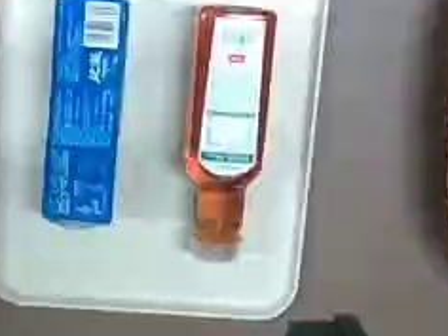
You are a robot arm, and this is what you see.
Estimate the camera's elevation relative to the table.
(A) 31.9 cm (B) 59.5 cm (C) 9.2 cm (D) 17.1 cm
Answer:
B
